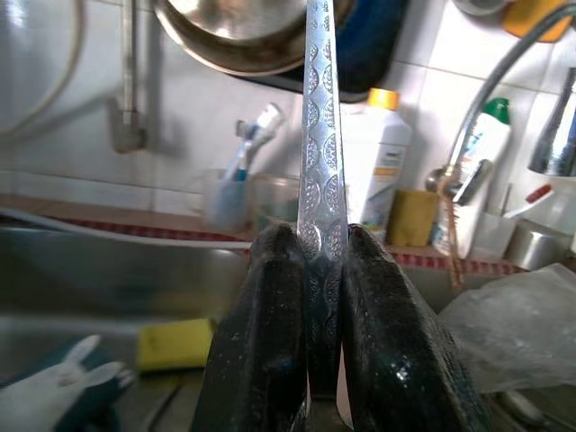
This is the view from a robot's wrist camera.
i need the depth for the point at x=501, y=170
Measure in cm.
59.8 cm

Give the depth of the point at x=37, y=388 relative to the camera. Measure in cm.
32.3 cm

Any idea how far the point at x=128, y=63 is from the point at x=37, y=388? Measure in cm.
36.4 cm

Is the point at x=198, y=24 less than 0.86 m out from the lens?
yes

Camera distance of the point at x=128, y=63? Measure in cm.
44.5 cm

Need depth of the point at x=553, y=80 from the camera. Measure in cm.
56.2 cm

